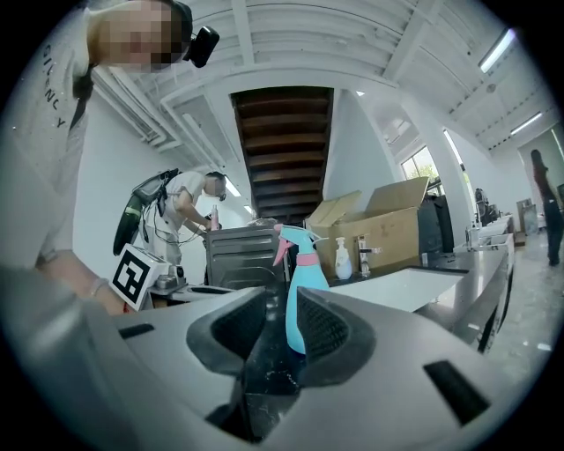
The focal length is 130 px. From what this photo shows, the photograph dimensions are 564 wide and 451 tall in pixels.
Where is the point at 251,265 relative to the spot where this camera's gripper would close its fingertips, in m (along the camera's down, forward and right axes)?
(0.199, 0.675, -0.175)

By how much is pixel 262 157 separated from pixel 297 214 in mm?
1236

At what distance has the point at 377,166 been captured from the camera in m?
1.004

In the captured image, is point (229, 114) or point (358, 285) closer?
point (358, 285)

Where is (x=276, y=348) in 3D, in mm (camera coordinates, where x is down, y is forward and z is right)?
(201, 169, -8)

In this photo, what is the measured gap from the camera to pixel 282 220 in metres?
2.547

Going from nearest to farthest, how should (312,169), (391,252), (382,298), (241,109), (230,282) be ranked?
1. (382,298)
2. (391,252)
3. (230,282)
4. (241,109)
5. (312,169)

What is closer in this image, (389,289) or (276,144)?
(389,289)

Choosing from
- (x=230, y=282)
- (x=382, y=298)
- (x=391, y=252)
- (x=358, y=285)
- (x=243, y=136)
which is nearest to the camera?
(x=382, y=298)

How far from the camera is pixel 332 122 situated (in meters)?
1.498

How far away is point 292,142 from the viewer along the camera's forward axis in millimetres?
1623

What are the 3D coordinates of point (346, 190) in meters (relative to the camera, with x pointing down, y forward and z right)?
(-0.450, 1.647, 0.874)

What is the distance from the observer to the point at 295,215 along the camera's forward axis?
256.4 centimetres

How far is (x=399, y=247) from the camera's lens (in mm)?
554

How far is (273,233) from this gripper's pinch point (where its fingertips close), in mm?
704

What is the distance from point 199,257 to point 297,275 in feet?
9.332

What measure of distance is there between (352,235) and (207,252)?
0.852 metres

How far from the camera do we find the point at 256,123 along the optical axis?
4.691 ft

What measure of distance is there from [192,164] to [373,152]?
2.904 m

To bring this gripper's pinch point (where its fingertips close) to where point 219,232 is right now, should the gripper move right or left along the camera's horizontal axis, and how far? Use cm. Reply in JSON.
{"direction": "left", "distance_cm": 39.1}

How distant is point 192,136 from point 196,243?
191.1 cm

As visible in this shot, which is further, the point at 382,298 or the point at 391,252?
the point at 391,252

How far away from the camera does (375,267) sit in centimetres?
56.1

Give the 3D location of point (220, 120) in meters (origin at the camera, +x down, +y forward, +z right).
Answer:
(-1.343, 1.367, -0.781)

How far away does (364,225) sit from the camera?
56.8cm

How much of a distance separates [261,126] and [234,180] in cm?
199.3

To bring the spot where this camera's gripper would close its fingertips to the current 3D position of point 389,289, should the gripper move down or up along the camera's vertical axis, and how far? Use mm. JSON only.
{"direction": "down", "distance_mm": 152}
